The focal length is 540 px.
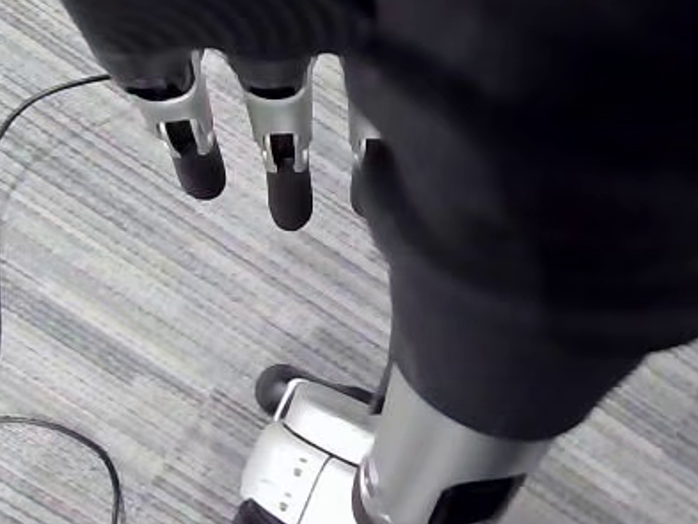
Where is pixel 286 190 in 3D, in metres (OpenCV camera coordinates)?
(-0.020, -0.023, 0.178)

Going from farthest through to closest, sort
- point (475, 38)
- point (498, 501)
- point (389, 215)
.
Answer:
point (498, 501) > point (389, 215) > point (475, 38)

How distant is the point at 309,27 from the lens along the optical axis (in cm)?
7.7

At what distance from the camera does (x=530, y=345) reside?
0.263 feet

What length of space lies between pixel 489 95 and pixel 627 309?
0.120 ft

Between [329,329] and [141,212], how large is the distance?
25.1 centimetres

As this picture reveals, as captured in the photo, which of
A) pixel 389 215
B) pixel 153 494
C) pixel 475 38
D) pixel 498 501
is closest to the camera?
pixel 475 38

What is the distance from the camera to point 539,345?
0.261ft

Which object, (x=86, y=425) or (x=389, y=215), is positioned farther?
(x=86, y=425)

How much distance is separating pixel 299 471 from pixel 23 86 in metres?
0.558

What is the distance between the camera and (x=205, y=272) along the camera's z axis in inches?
24.21

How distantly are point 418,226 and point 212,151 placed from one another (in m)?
0.129

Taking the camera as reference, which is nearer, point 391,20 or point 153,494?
point 391,20

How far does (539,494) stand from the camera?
60.7 cm

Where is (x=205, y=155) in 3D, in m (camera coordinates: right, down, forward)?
(-0.049, -0.036, 0.189)

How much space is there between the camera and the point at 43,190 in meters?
0.618

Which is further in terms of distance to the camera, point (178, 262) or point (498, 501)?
point (178, 262)

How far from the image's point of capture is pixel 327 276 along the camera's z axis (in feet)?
2.040

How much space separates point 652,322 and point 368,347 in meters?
0.547

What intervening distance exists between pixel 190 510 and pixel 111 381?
171 millimetres

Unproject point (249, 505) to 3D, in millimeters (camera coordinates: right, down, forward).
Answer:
(-59, 147, 319)

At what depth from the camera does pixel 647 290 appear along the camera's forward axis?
2.93 inches

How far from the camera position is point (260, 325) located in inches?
24.18
